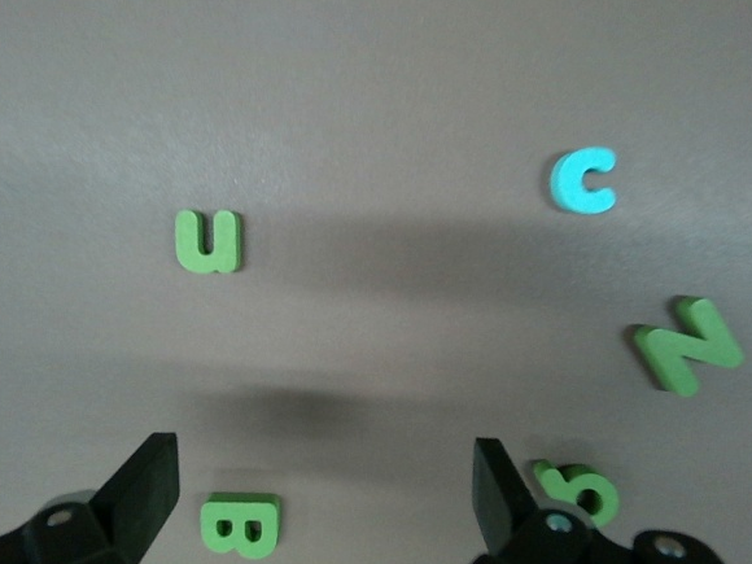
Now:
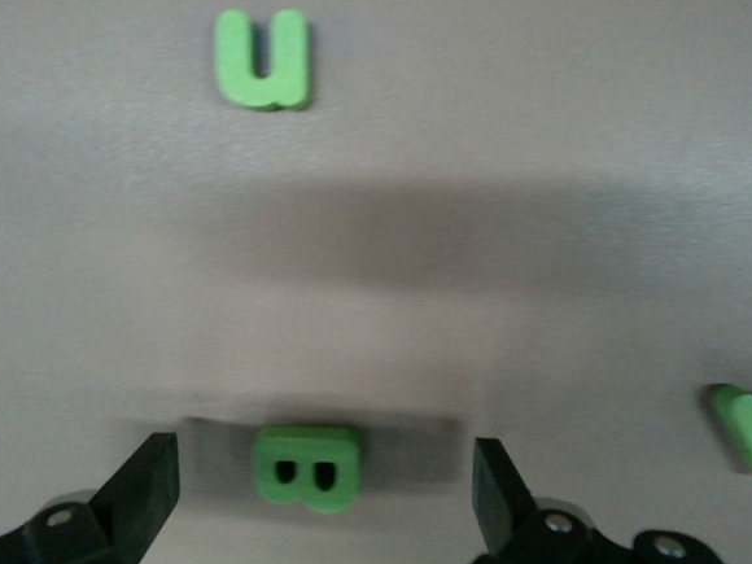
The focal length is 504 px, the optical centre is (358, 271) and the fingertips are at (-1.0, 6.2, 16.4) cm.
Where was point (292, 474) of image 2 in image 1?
[229, 530]
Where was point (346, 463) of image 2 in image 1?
[269, 521]
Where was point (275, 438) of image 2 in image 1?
[216, 503]
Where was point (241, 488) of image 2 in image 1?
[193, 540]
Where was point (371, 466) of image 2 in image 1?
[288, 522]
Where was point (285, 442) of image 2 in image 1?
[224, 506]
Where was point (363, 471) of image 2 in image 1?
[282, 526]
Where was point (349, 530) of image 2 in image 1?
out of view
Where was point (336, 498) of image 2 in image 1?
[262, 547]
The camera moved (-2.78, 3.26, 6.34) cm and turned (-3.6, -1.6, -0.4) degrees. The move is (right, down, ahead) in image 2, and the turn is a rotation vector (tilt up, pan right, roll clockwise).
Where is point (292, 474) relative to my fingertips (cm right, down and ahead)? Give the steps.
Same point in image 1: (229, 530)
Lens distortion: small
Without the rotation = (229, 530) rotated by (3.6, 1.6, 0.4) degrees = (246, 489)
Shift in x = 246 - 292 = -46 px
Pixels from centre = 246 - 358 = -112 px
Depth = (focal length * move right - pixels from centre * move ahead) / shift = (504 * (-2.78) - (-112) * 6.34) / (-46) = (-1401.12 - (-710.08)) / (-46) = -691.04 / (-46) = 15.0 cm
Right of the camera = (x - centre x) * depth / focal length = (292 - 358) * 15.0 / 504 = -2.0 cm
Down from the camera = (y - centre y) * depth / focal length = (474 - 271) * 15.0 / 504 = 6.0 cm
From the fingertips = (right, down, depth) - fingertips = (-2.0, 6.0, 15.0) - (-1.0, 6.2, 16.4) = (-1.0, -0.2, -1.4) cm
Would closing now pinch that exact spot? yes
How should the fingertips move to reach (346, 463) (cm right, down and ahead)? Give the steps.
Same point in image 1: (269, 521)
Lens distortion: small
Without the rotation = (269, 521) rotated by (3.6, 1.6, 0.4) degrees = (284, 481)
Shift in x = 284 - 346 = -62 px
Pixels from centre = 284 - 358 = -74 px
Depth = (focal length * move right - pixels from centre * move ahead) / shift = (504 * (-2.78) - (-74) * 6.34) / (-62) = (-1401.12 - (-469.16)) / (-62) = -931.96 / (-62) = 15.0 cm
Right of the camera = (x - centre x) * depth / focal length = (346 - 358) * 15.0 / 504 = -0.4 cm
Down from the camera = (y - centre y) * depth / focal length = (463 - 271) * 15.0 / 504 = 5.7 cm
From the fingertips = (right, down, depth) - fingertips = (-0.4, 5.7, 15.0) - (-1.0, 6.2, 16.4) = (0.6, -0.5, -1.4) cm
Would closing now pinch that exact spot? yes
